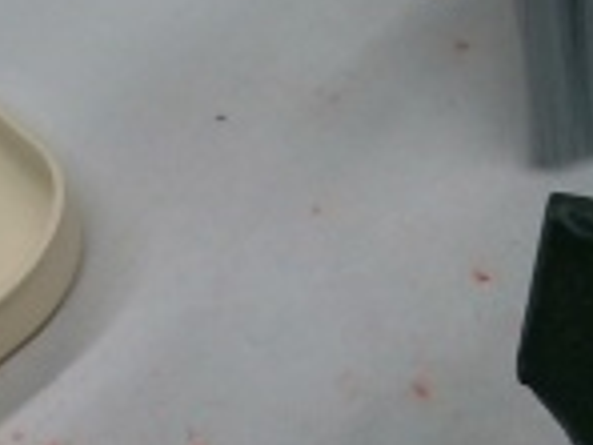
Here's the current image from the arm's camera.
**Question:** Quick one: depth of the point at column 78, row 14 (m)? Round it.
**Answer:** 0.28 m.

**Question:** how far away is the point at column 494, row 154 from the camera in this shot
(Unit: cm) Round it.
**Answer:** 21 cm.

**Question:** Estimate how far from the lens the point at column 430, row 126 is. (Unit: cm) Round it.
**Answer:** 22 cm.

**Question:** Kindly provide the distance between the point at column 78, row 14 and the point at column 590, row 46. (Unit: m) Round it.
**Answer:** 0.16 m.

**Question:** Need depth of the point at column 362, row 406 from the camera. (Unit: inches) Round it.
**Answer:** 7 in.

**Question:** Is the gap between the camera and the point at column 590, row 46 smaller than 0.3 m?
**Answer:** Yes.

